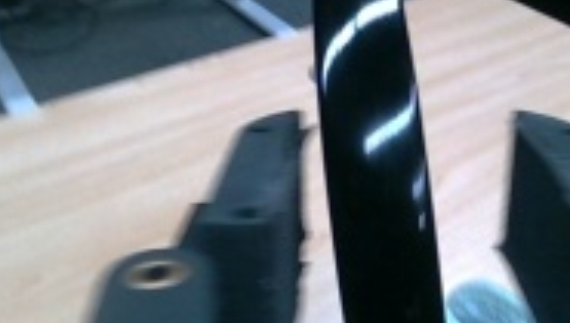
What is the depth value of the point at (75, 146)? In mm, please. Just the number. 475
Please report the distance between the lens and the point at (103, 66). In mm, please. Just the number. 1750
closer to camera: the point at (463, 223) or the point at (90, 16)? point at (463, 223)
